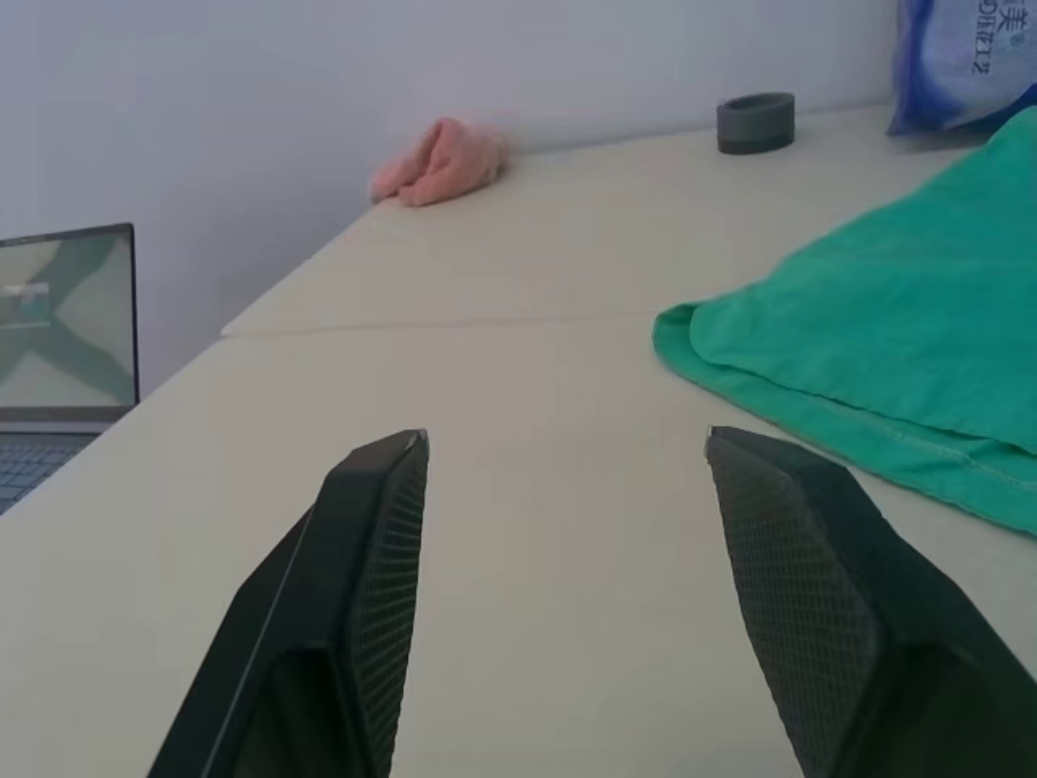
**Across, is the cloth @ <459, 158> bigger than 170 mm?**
no

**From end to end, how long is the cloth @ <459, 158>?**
149 mm

